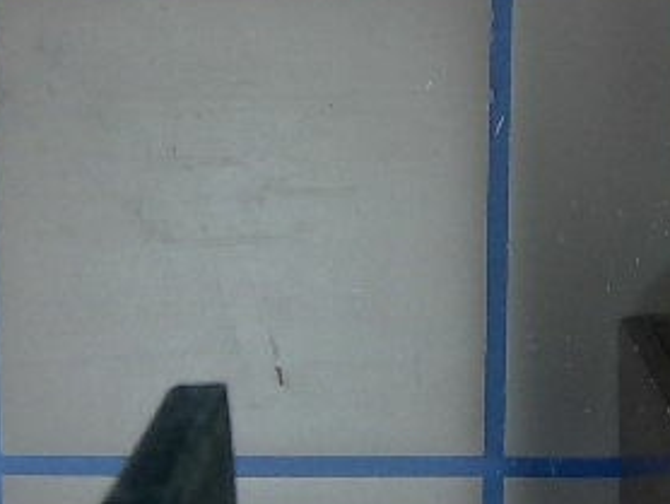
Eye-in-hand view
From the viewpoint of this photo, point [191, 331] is 54cm away.
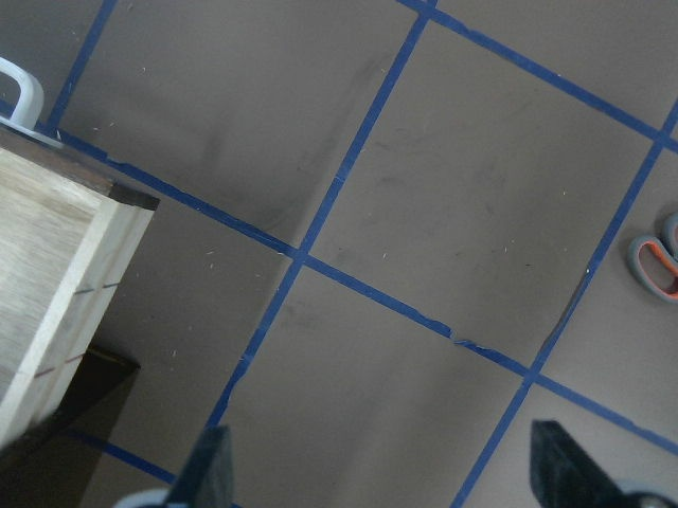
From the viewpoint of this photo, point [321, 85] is 42cm away.
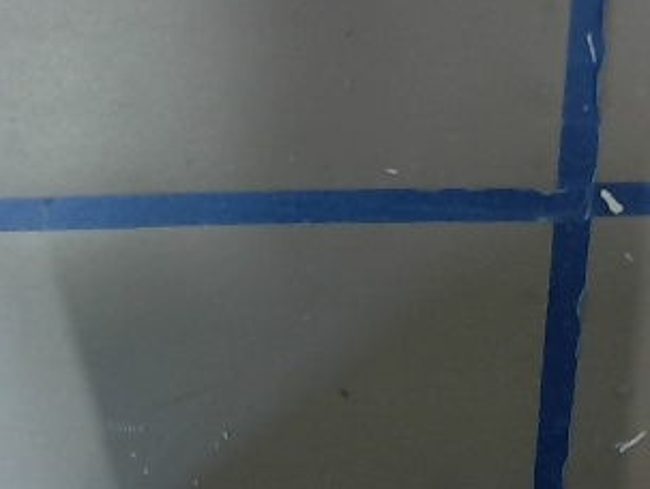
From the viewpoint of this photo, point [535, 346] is 28cm away.
